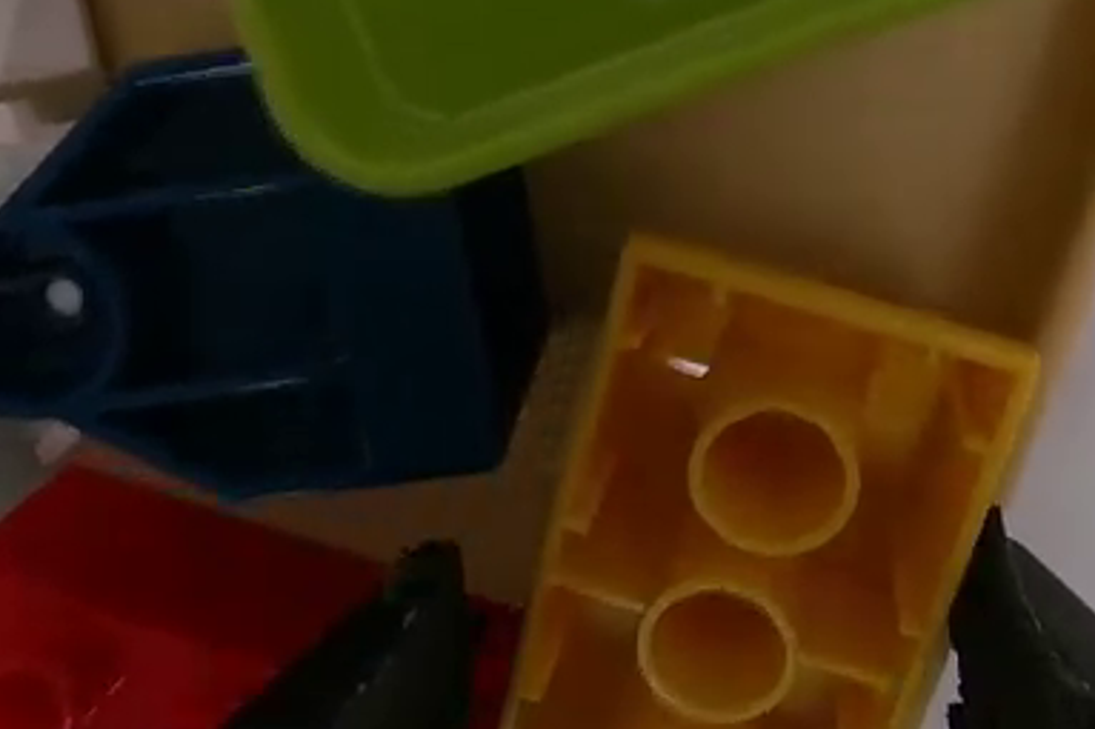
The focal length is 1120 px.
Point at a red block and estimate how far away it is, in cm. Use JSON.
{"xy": [78, 681], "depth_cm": 9.9}
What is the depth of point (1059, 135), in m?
0.10
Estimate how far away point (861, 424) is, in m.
0.09
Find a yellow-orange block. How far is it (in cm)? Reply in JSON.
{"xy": [716, 653], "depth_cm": 9.2}
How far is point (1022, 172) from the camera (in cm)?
10.1
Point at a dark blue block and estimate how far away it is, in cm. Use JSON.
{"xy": [304, 293], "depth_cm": 8.1}
